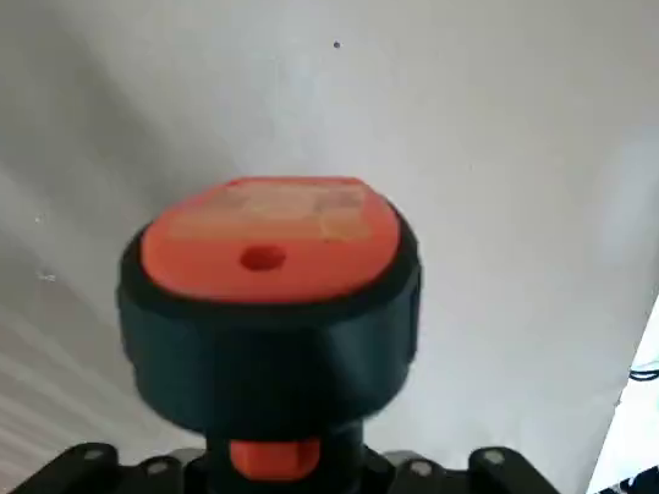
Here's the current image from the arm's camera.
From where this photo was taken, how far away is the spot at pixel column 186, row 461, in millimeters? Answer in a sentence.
The spot at pixel column 186, row 461 has a depth from the camera of 114 millimeters.
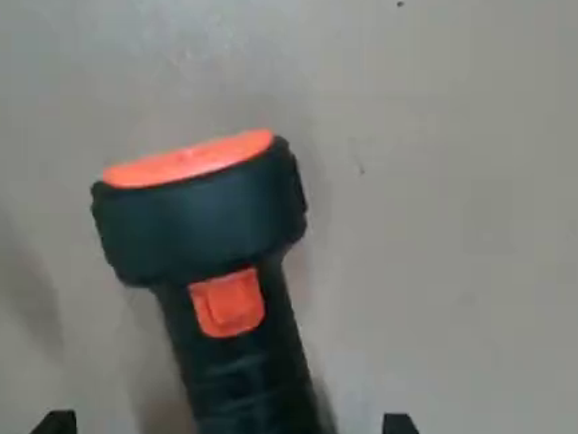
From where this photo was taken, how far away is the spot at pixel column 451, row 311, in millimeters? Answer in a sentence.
The spot at pixel column 451, row 311 has a depth from the camera of 202 millimeters.
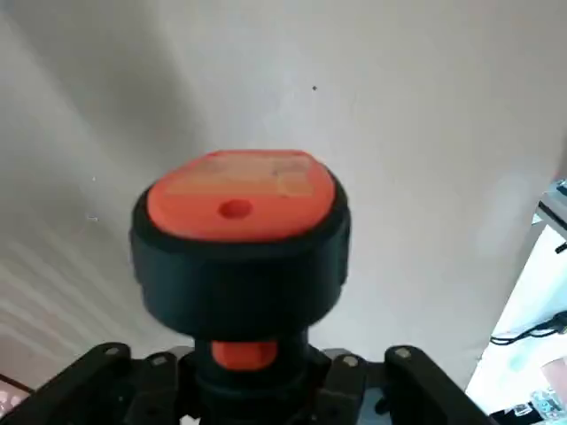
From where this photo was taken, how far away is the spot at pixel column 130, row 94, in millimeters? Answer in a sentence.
The spot at pixel column 130, row 94 has a depth from the camera of 243 millimeters.
